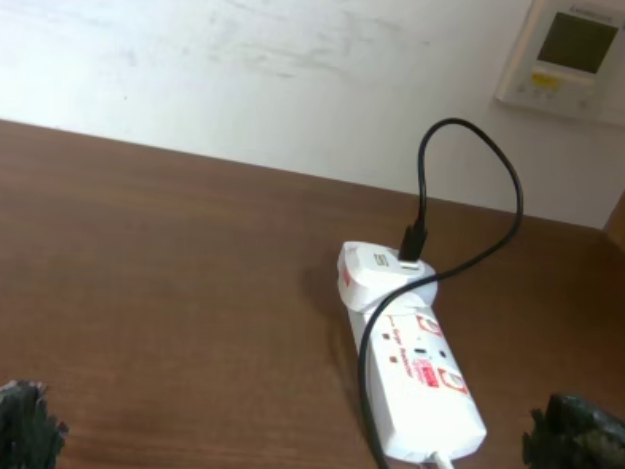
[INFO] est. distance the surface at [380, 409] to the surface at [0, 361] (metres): 0.225
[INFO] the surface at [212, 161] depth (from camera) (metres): 0.605
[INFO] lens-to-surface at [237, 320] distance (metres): 0.377
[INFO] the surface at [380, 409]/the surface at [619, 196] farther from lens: surface at [619, 196]
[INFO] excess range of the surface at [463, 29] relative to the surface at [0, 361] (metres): 0.285
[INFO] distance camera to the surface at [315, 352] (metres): 0.369
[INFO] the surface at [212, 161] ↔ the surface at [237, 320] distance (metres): 0.280
